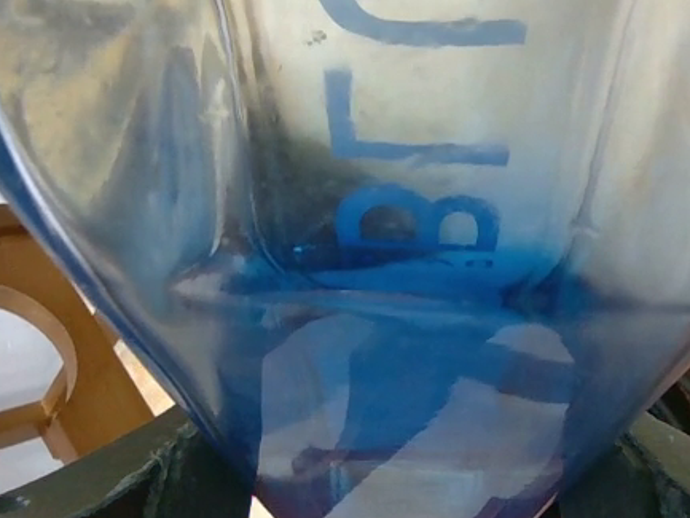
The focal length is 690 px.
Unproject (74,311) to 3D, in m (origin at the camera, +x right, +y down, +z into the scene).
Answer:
(-0.119, 0.024, 0.316)

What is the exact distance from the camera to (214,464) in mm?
109

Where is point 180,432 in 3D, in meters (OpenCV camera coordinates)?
(-0.024, 0.026, 0.104)

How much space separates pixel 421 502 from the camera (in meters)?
0.10

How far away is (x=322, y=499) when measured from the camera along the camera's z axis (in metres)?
0.10

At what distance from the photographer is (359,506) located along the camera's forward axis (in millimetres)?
105

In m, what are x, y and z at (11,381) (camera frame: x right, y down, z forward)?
(-0.248, 0.093, 0.534)

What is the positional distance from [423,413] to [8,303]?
0.917 feet

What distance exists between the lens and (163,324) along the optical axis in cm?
7.3

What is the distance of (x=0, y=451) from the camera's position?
1.721ft

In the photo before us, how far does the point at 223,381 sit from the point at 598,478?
0.217 ft

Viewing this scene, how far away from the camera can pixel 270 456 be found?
0.09 metres

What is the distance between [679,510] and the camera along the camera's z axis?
75 millimetres

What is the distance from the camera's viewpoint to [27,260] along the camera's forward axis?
1.064ft
